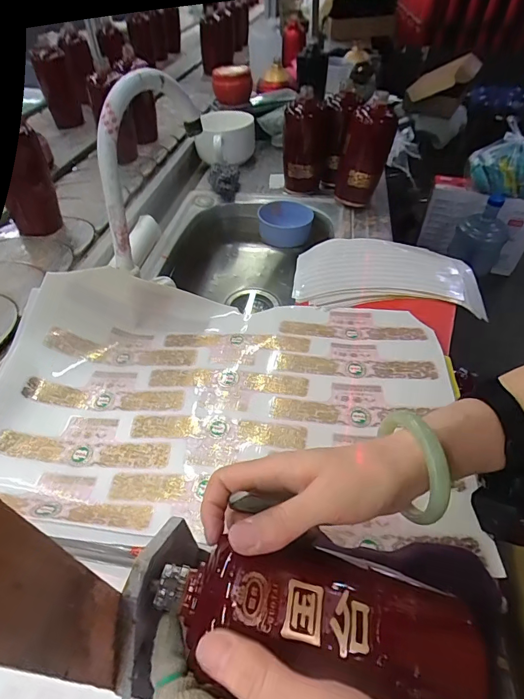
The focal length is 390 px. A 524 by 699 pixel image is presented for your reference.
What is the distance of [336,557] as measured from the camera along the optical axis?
257mm

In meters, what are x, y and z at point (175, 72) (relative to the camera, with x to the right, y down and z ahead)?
(-0.348, -1.112, 1.578)

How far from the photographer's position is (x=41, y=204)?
2.170 ft

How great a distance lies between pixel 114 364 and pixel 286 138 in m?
0.606

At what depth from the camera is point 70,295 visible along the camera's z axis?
483 mm

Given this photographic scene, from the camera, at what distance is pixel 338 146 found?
81.8cm

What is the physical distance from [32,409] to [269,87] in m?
1.229

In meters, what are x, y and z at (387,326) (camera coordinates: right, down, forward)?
(0.171, -0.031, 0.534)

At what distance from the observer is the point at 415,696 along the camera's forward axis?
0.722ft

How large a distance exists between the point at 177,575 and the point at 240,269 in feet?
2.063

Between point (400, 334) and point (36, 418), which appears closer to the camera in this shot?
point (36, 418)

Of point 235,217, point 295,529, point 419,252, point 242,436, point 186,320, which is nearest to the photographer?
point 295,529

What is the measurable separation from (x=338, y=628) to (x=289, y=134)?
836 mm

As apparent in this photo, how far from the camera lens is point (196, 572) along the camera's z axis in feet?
0.795

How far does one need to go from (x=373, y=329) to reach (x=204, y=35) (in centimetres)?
135.8

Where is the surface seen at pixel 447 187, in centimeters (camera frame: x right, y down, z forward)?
(86.2, -75.2, 182.3)

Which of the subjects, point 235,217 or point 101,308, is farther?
point 235,217

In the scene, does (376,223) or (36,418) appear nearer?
(36,418)

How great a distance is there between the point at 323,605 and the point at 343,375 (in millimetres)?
282

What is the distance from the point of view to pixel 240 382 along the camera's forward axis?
470 mm

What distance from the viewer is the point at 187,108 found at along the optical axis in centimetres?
50.1

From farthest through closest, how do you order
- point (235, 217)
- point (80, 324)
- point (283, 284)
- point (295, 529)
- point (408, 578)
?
point (235, 217), point (283, 284), point (80, 324), point (408, 578), point (295, 529)

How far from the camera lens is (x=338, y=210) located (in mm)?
790
